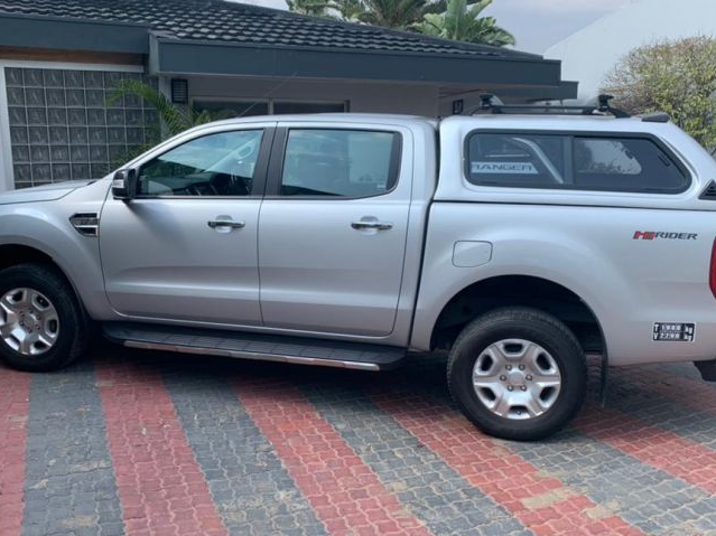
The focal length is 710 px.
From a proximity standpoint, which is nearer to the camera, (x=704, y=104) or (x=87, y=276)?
(x=87, y=276)

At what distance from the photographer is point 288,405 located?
4765 millimetres

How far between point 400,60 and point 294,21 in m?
2.80

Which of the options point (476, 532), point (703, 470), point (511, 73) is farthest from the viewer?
point (511, 73)

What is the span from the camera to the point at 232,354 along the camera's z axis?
4.63 metres

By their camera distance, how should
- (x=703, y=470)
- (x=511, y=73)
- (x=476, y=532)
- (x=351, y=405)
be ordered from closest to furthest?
1. (x=476, y=532)
2. (x=703, y=470)
3. (x=351, y=405)
4. (x=511, y=73)

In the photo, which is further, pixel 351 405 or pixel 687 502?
pixel 351 405

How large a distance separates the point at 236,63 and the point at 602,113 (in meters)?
5.23

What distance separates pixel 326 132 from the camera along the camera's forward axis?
15.4ft

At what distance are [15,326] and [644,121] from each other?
14.8 ft

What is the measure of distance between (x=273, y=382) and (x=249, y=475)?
57.6 inches

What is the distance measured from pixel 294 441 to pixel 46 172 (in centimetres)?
659

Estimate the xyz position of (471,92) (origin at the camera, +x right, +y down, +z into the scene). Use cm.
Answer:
(195, -303, 1220)

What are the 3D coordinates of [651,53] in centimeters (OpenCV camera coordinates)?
(508, -372, 1230)

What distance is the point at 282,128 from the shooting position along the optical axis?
4.77 metres

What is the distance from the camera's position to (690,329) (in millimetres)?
3994

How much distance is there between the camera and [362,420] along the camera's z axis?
180 inches

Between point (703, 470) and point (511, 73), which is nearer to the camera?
point (703, 470)

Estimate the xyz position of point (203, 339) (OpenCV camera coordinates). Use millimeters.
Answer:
(-1058, 491, 4830)

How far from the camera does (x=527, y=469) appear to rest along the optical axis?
12.8ft

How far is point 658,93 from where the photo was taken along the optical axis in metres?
12.0

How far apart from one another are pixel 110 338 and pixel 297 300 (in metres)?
1.48

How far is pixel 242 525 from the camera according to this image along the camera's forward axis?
3.30m
